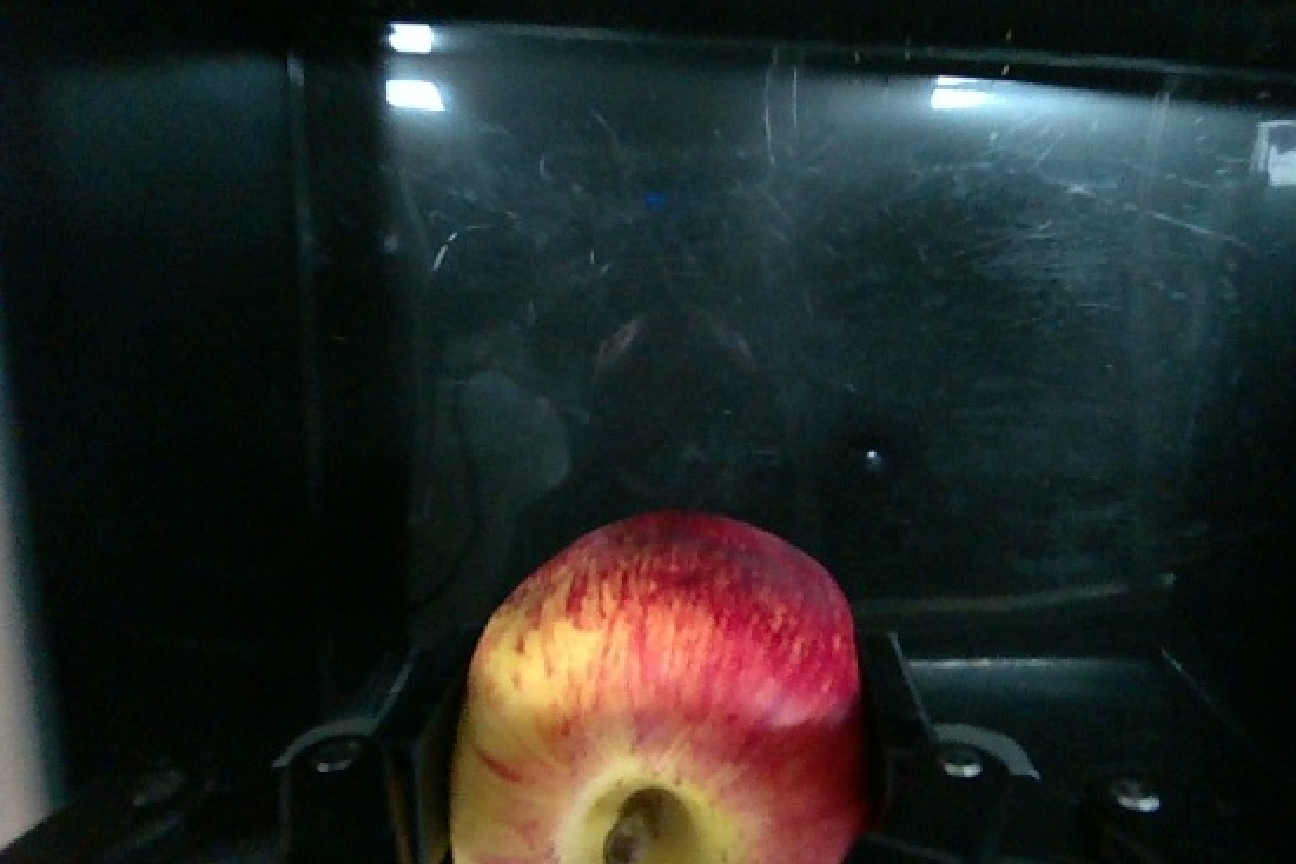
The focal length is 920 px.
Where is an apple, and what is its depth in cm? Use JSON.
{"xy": [665, 728], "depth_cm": 12.4}
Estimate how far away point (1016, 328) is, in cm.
24.5
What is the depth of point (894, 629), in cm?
26.3
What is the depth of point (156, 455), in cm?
17.7
